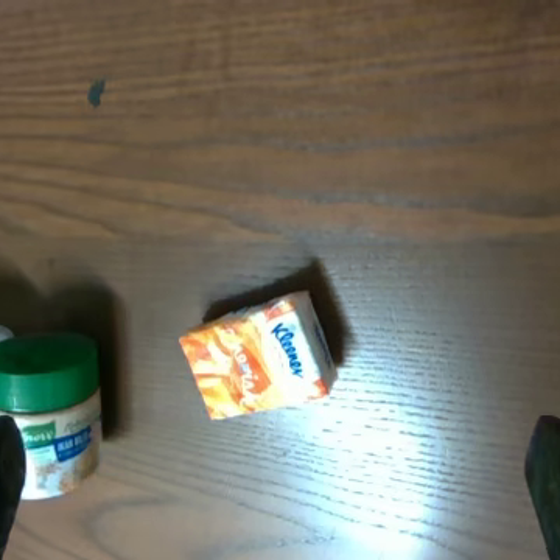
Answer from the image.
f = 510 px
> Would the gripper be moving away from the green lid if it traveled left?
No
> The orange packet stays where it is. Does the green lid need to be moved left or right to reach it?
Right
